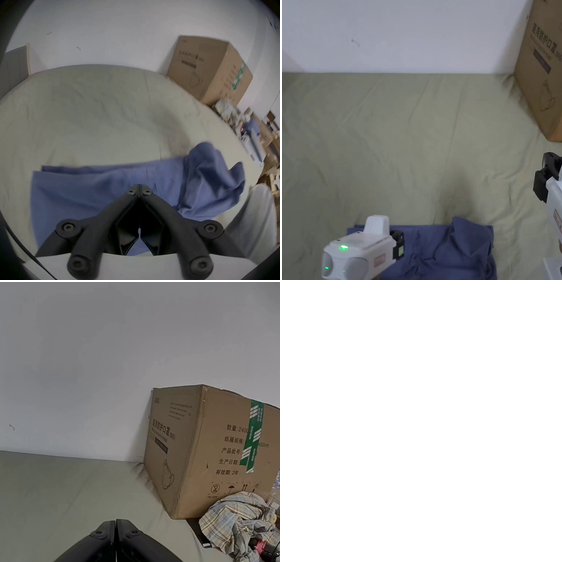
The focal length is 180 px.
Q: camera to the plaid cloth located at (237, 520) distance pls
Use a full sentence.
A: From the lens, the plaid cloth located at (237, 520) is about 0.484m away.
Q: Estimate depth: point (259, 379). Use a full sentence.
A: From the viewpoint of this photo, point (259, 379) is 1.281m away.
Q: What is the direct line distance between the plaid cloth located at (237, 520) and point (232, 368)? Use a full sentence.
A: The 3D distance between the plaid cloth located at (237, 520) and point (232, 368) comes to 1.101m.
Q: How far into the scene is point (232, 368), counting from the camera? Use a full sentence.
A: Point (232, 368) has a depth from the camera of 1.215m.
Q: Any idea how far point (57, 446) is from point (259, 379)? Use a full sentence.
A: The direct distance between point (57, 446) and point (259, 379) works out to 1.660m.
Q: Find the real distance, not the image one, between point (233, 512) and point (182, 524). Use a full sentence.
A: Going straight from point (233, 512) to point (182, 524) covers 0.191m.
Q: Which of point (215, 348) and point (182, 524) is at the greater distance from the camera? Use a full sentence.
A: In terms of distance to the camera, between point (215, 348) and point (182, 524) the larger belongs to point (215, 348).
